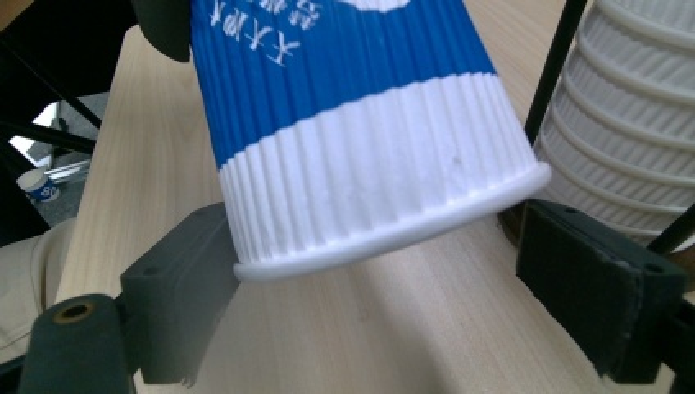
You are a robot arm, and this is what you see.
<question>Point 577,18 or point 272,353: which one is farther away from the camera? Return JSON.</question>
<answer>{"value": "point 272,353"}</answer>
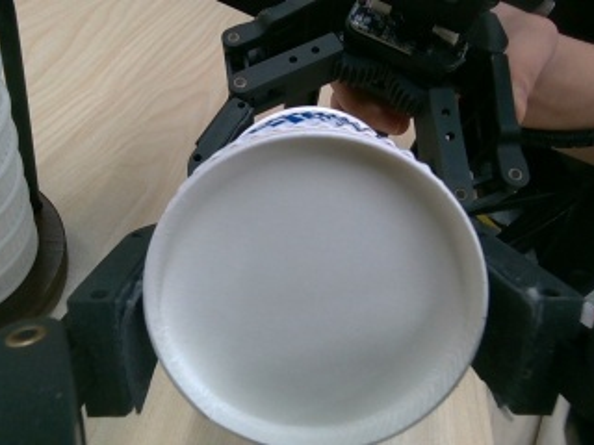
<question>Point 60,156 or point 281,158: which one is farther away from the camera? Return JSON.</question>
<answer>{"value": "point 60,156"}</answer>
